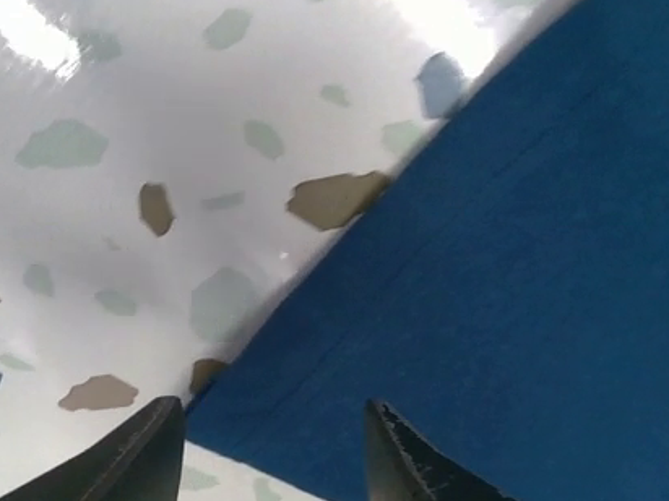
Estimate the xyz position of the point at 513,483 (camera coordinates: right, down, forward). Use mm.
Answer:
(63, 82, 218)

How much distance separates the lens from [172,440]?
5.17 inches

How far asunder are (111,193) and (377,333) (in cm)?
8.1

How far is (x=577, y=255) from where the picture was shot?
0.595 feet

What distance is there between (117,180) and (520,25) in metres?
0.102

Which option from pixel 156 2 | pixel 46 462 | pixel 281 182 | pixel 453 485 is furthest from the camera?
pixel 46 462

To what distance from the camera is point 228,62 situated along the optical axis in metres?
0.146

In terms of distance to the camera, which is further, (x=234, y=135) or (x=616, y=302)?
(x=616, y=302)

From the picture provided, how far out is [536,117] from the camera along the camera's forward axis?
0.162 metres

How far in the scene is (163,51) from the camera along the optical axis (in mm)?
142

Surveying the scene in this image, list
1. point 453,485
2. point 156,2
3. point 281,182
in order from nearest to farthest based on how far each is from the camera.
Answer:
point 453,485, point 156,2, point 281,182

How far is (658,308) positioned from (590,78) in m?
0.077

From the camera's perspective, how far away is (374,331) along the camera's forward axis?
0.181 m

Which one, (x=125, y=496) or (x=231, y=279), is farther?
(x=231, y=279)

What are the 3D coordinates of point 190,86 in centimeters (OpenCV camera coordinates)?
(-3.3, -3.7, 14.7)

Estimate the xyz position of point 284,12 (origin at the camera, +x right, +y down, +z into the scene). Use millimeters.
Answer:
(-11, -52, 144)

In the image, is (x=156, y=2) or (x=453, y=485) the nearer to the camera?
(x=453, y=485)

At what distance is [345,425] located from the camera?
0.197 m

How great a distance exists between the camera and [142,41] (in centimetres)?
14.1

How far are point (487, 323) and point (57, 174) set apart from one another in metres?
0.123

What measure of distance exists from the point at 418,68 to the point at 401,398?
97 millimetres

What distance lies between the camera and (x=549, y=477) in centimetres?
21.9
